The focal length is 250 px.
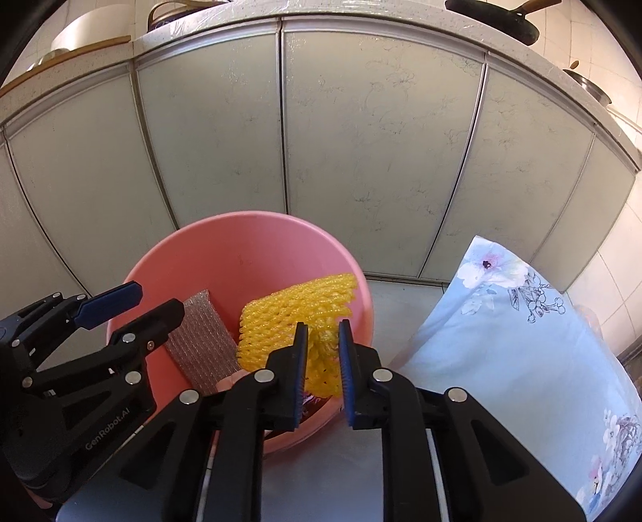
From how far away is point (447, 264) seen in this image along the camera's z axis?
68.0 cm

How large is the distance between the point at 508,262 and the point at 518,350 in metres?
0.096

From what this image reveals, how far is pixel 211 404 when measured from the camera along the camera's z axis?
0.221 ft

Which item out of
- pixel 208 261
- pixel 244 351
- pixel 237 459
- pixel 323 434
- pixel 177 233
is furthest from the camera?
pixel 208 261

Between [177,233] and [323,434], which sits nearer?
[323,434]

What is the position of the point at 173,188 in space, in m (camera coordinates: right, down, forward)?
(-0.425, -0.219, 0.587)

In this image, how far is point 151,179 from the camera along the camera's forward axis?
0.530m

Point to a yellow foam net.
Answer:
[297, 309]

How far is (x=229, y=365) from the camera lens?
27.7 cm

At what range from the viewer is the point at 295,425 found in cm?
6.5

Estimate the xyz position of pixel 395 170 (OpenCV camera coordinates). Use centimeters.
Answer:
(16.1, -20.7, 49.8)

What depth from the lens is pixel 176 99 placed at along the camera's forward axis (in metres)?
0.396

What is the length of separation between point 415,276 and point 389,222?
0.236 meters

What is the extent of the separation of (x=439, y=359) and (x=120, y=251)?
0.674m

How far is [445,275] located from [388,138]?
475mm

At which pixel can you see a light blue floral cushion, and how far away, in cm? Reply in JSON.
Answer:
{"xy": [521, 341], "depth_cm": 15.6}

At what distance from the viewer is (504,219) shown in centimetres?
52.7

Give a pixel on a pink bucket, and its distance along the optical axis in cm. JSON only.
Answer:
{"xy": [240, 215], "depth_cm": 24.4}

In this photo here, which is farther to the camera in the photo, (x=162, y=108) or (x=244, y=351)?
(x=162, y=108)

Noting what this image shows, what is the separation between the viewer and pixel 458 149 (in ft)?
1.406
